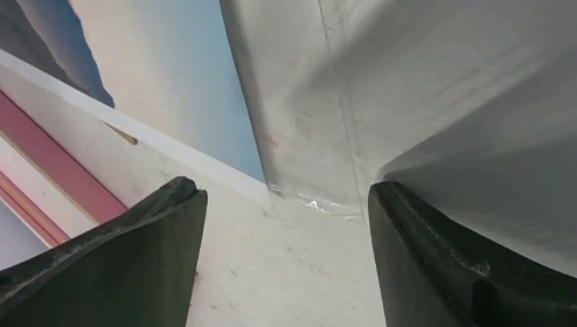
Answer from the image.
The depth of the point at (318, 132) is 156 mm.
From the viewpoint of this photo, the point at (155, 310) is 104 mm away.
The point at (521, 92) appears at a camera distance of 101 mm.
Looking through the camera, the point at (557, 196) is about 114 mm away.
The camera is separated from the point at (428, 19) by 103 mm.
